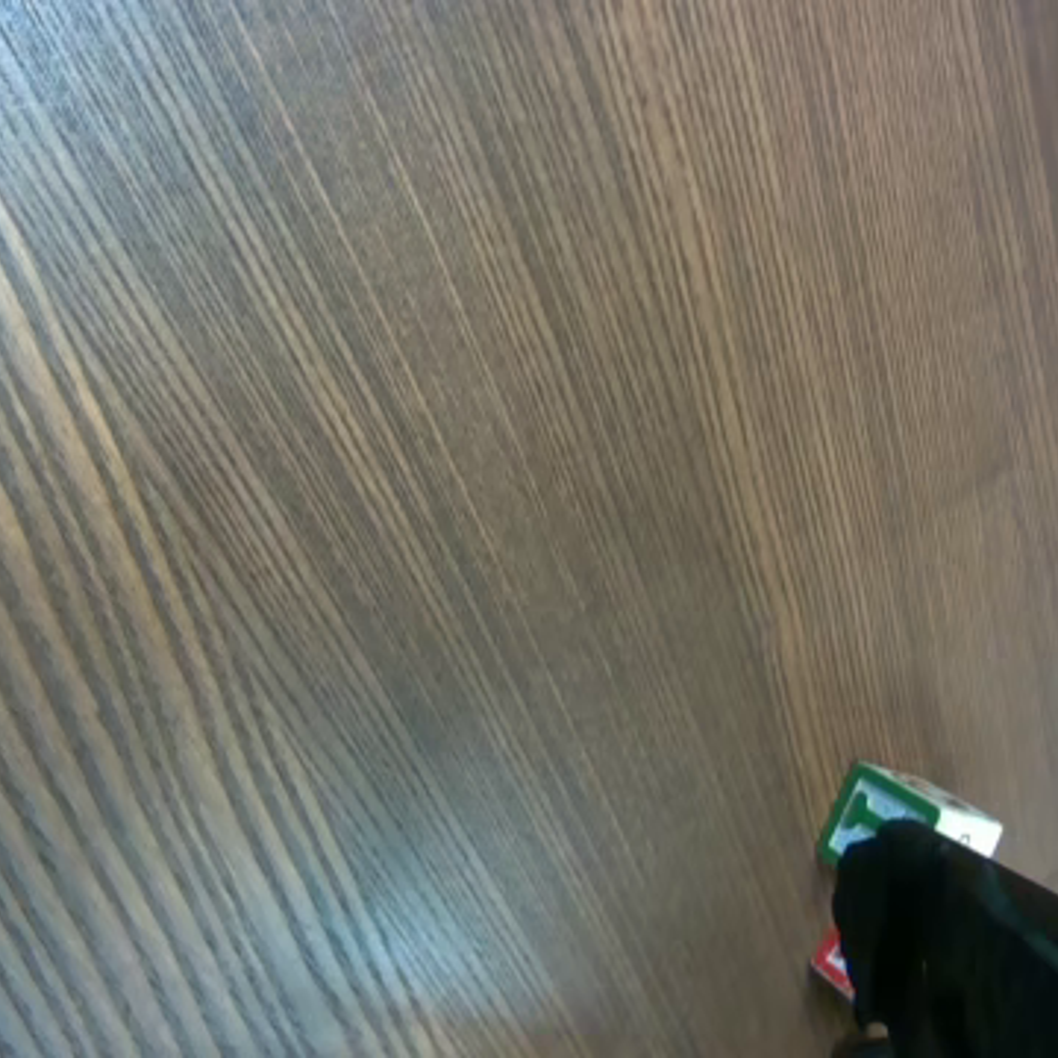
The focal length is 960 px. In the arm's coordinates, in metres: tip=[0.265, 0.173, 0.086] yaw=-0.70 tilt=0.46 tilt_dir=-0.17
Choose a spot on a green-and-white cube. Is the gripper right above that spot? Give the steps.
Green-and-white cube: at (886, 794)
Spot straight below the gripper: (203, 594)
Gap right in the picture ≈ 0.185 m
Gap up in the picture ≈ -0.077 m
Picture right, in the arm's axes = (cos(yaw), sin(yaw)) = (cos(-0.70), sin(-0.70)) = (0.765, -0.644)
Picture up, in the arm's axes = (-sin(yaw), cos(yaw)) = (0.644, 0.765)
Move = gap right * picture right + gap up * picture up = 0.185 * (0.765, -0.644) + (-0.077) * (0.644, 0.765) = (0.092, -0.178) m
Target = tip + move = (0.265, 0.173) + (0.092, -0.178) = (0.357, -0.005) m
Length of the move = sqrt(0.092^2 + (-0.178)^2) = 0.200 m
Lined up (within 0.02 m)? 0.200 >= 0.02, so no
